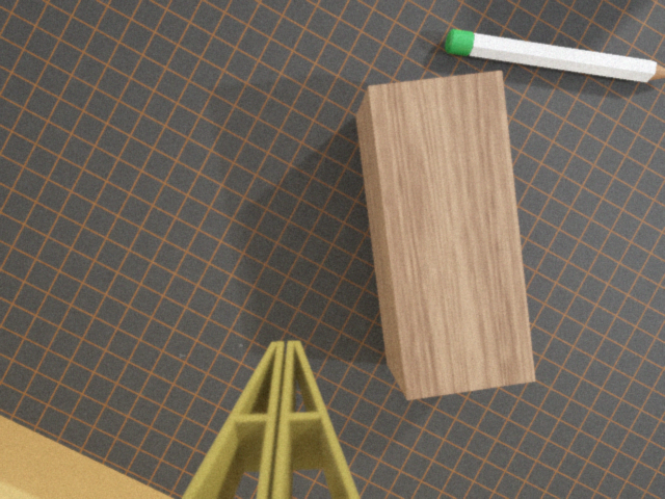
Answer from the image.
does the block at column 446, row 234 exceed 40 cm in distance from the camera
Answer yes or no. no
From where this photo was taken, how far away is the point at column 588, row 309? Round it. roughly 22 cm
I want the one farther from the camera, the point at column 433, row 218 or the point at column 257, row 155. the point at column 257, row 155
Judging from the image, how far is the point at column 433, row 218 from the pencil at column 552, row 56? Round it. roughly 11 cm
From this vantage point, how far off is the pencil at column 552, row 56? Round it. roughly 21 cm
